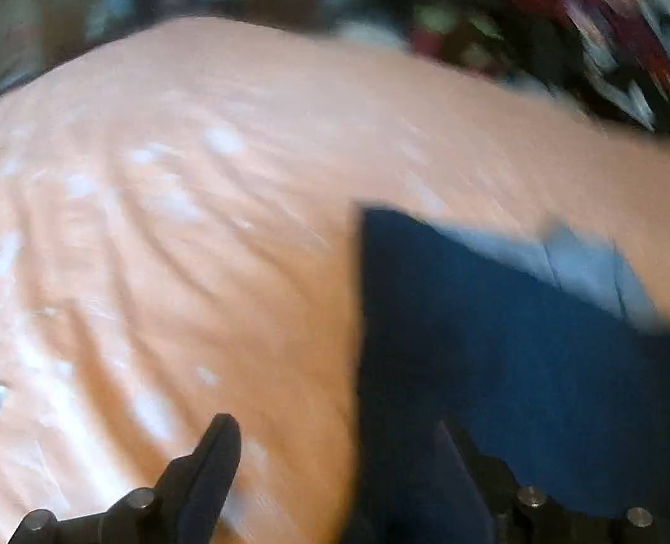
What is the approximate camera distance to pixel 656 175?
0.772 m

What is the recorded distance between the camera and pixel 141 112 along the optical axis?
0.330m

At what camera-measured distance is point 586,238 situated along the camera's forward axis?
1.254 ft

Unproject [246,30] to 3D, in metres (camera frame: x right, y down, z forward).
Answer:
(-0.206, -0.576, 0.782)

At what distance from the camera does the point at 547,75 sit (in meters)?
1.194

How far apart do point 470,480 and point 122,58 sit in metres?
0.674

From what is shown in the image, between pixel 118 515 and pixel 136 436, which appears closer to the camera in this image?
pixel 118 515

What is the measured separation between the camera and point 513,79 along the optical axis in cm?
134.8

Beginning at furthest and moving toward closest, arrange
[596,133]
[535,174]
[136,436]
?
[596,133] → [535,174] → [136,436]

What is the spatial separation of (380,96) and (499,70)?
48.06 inches

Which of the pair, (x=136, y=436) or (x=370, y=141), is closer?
(x=136, y=436)

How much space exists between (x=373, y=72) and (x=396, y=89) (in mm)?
97

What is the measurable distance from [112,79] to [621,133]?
4.633 feet

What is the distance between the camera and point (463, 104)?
64.8 cm

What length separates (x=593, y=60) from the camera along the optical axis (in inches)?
44.82

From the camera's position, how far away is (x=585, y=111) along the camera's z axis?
49.14 inches

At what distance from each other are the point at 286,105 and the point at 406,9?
48.90 inches

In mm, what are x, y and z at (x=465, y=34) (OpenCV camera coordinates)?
(507, -977, 1313)

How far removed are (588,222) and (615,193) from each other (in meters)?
0.249

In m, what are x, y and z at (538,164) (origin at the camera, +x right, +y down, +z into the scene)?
(0.301, -0.172, 0.521)

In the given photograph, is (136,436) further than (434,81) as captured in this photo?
No

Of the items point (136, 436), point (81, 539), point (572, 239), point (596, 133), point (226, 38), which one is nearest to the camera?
point (81, 539)

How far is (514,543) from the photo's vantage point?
0.186 feet
